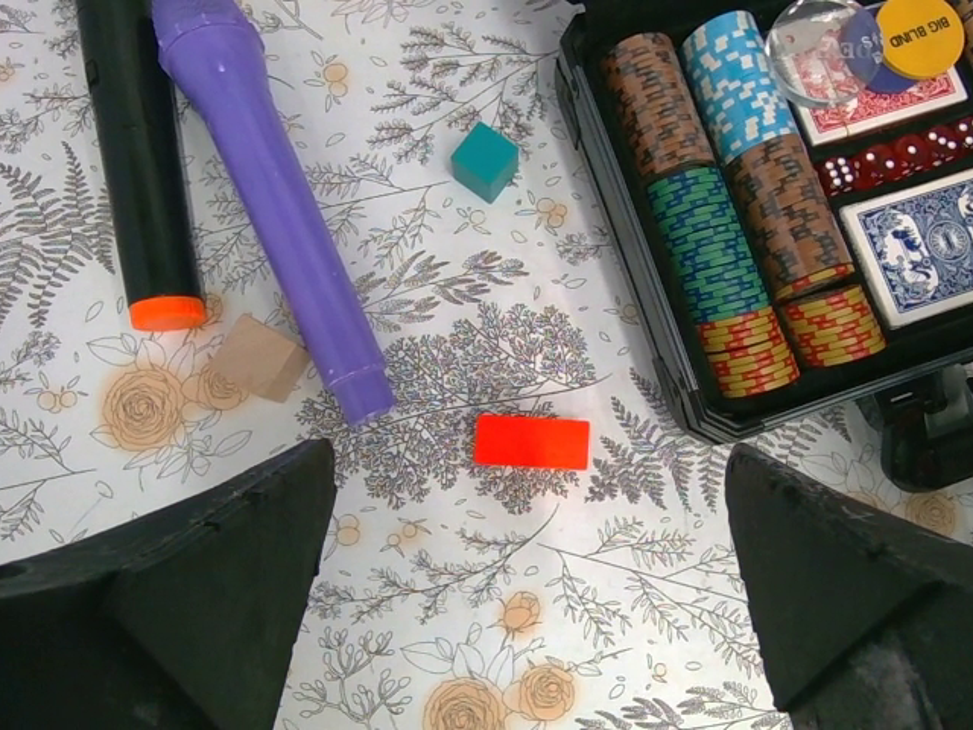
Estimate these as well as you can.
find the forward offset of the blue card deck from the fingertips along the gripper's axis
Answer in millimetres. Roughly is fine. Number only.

181

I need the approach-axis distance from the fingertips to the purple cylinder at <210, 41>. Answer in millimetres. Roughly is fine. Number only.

234

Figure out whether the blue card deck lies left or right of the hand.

right

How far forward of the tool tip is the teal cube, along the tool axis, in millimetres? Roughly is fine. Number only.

207

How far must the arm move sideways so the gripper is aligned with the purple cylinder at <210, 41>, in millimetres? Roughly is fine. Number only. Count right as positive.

-151

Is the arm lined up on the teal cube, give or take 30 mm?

No

